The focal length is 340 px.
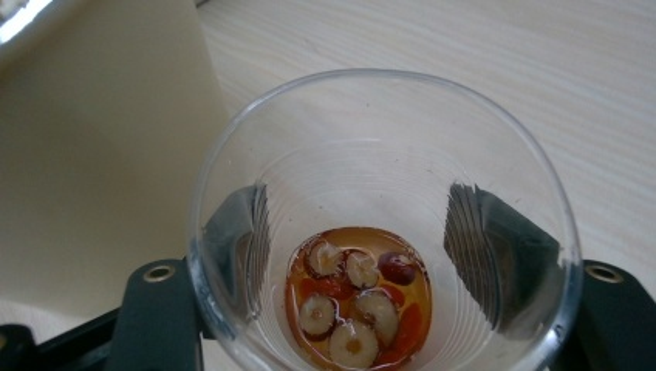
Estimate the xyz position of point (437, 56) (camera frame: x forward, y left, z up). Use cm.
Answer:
(25.0, -8.2, 9.6)

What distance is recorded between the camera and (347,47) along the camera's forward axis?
261 millimetres

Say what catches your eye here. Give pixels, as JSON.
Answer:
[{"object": "thin clear plastic cup", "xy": [378, 215]}]

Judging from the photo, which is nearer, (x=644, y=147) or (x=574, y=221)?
(x=574, y=221)

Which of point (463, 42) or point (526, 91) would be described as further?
point (463, 42)

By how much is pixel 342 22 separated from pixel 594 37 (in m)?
0.194

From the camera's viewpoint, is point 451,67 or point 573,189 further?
point 451,67

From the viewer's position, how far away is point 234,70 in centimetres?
25.2

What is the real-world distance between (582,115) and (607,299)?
202 mm

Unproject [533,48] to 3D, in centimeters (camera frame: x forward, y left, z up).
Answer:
(25.1, -15.5, 10.3)

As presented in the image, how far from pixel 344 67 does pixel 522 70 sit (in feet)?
0.417

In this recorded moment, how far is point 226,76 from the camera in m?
0.249

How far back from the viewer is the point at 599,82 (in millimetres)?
228

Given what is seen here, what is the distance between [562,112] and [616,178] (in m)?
0.053

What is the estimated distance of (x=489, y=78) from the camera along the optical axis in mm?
235

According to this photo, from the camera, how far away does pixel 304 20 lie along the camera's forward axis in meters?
0.283

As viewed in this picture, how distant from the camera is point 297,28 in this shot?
27.7cm

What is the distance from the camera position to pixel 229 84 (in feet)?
0.801
